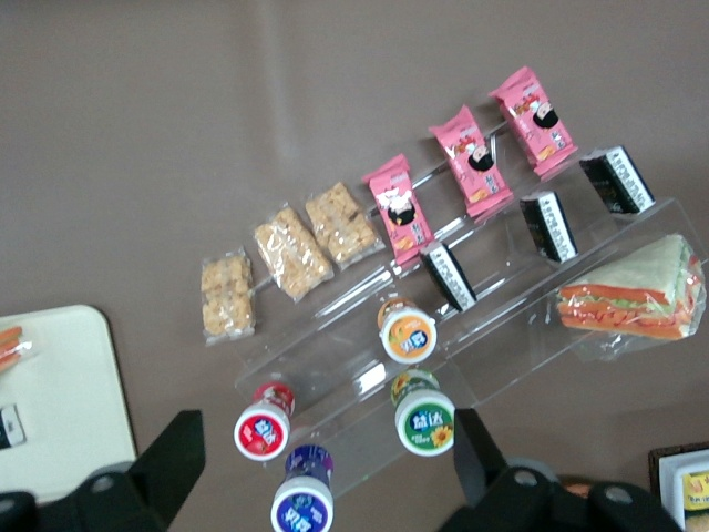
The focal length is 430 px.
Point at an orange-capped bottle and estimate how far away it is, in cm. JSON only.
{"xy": [407, 331], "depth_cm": 42.7}
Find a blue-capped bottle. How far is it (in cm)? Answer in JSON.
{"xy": [301, 505], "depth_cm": 37.4}
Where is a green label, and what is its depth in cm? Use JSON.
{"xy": [427, 417], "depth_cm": 37.2}
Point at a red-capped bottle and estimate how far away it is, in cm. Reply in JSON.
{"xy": [261, 429], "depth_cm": 43.3}
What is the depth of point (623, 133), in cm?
58.1
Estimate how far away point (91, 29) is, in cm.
55.6
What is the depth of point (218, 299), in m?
0.548
